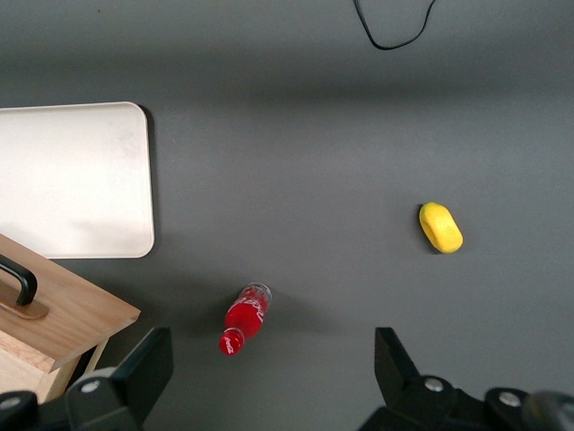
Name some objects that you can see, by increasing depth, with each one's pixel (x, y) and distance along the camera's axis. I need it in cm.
- wooden box: [53, 320]; 35.5 cm
- red soda bottle: [244, 319]; 46.9 cm
- yellow lemon: [438, 224]; 52.3 cm
- white tray: [74, 180]; 61.1 cm

